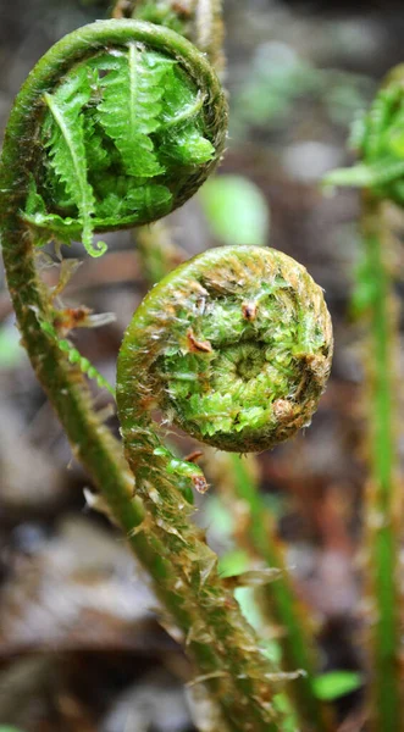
Q: Estimate the actual length of the fern leaflet at 73,148. (in inches) A rough figure will do. Return JSON.
A: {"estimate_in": 1}
Q: How far back from the lens is the coiled fern frond at 121,131 (inches)? A rough figure will do. Return JSON.
A: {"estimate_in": 7}
Q: the coiled fern frond at 121,131 broader than 2.6 inches
Return JSON.
A: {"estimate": false}
